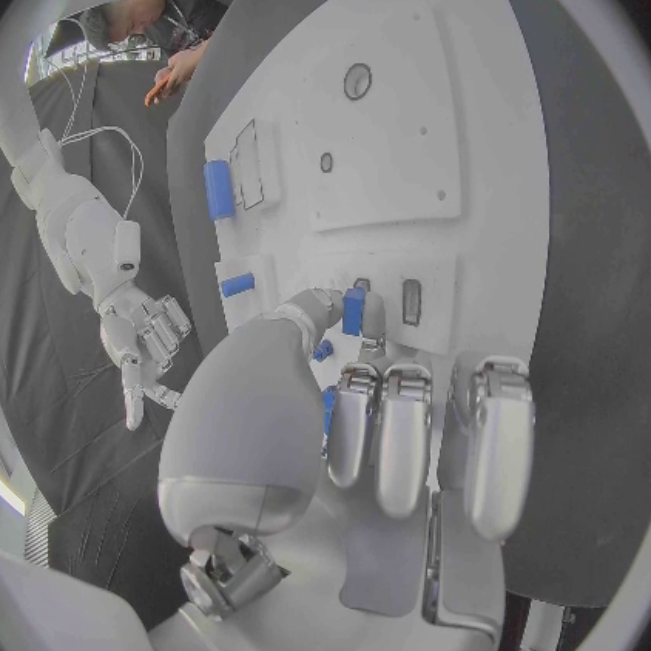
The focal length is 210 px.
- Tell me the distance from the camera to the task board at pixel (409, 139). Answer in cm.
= 10.0
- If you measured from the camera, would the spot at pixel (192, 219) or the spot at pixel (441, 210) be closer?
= spot at pixel (441, 210)
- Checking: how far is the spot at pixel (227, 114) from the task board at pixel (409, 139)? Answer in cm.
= 26.0
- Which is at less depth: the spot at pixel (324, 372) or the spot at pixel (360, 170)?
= spot at pixel (360, 170)
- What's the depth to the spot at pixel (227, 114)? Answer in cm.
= 21.4
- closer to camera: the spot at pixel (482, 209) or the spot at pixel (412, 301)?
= spot at pixel (482, 209)
